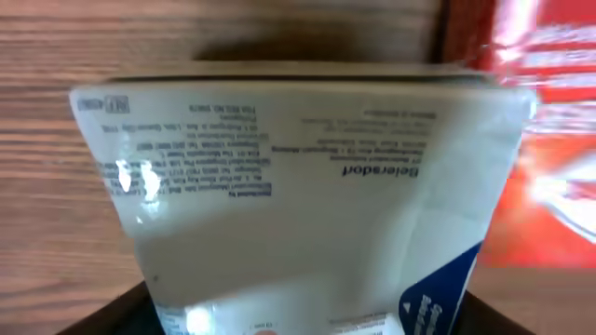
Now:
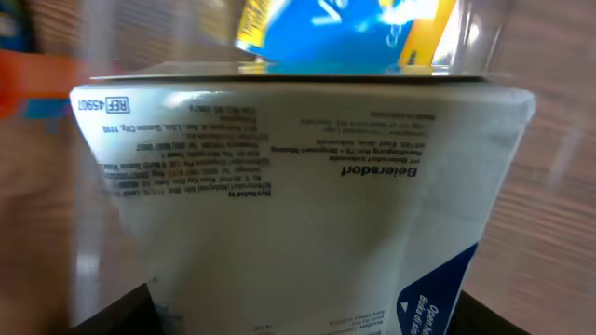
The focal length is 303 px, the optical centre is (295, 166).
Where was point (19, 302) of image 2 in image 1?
out of view
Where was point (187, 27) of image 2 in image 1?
out of view
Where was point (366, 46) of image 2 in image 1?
out of view
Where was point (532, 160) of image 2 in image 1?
out of view
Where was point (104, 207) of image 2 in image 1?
out of view
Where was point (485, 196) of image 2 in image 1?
moved
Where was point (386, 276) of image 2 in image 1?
moved
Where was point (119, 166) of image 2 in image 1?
moved
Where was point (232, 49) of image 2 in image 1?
out of view
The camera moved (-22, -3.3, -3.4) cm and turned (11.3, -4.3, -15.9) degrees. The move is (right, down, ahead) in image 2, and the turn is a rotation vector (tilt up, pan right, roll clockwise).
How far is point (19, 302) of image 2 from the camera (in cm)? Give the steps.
Match in image 1: out of view, so can't triangulate
Depth ≈ 24.7 cm
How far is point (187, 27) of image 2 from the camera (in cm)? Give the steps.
Match in image 1: out of view, so can't triangulate
Depth ≈ 17.3 cm
